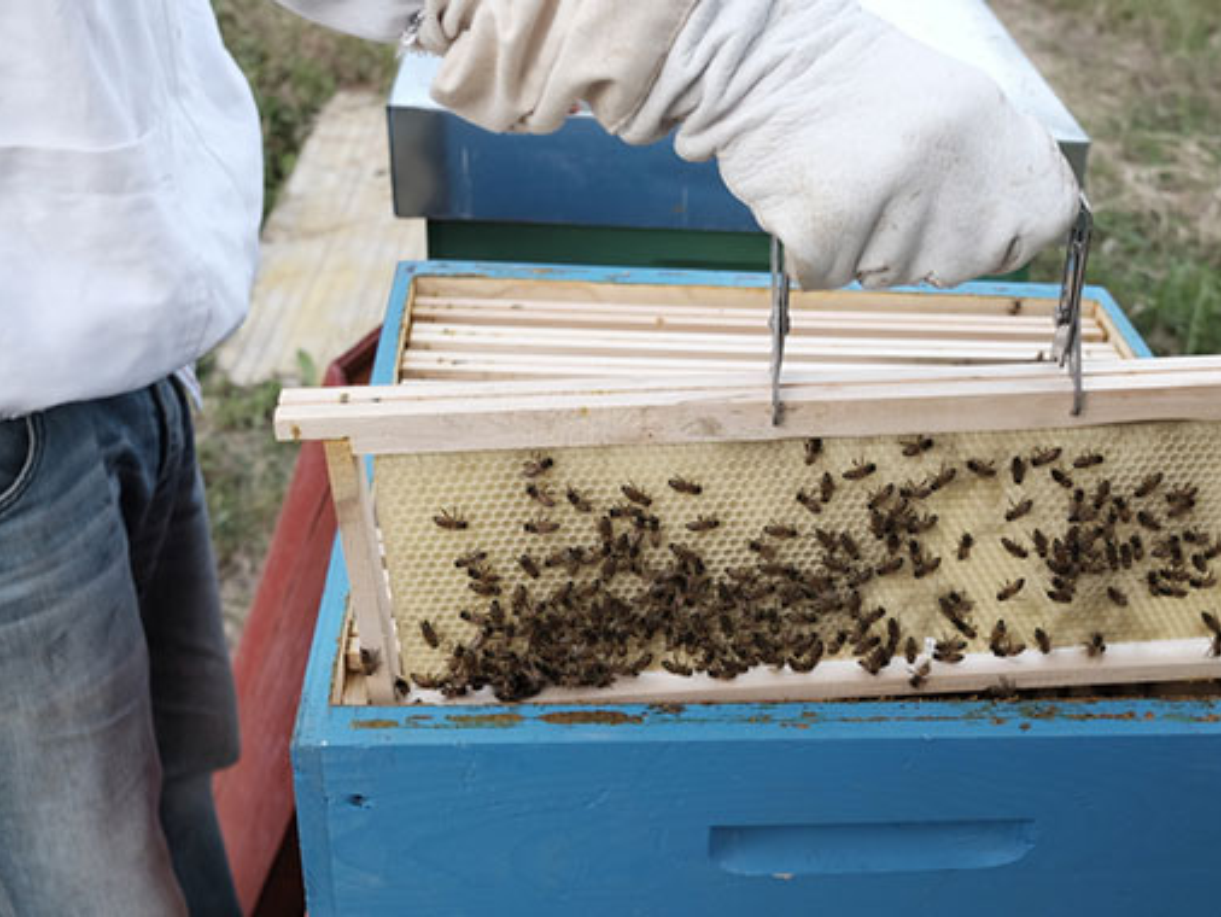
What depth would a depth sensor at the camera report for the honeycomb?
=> 831 millimeters
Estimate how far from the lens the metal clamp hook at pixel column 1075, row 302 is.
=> 739 millimeters
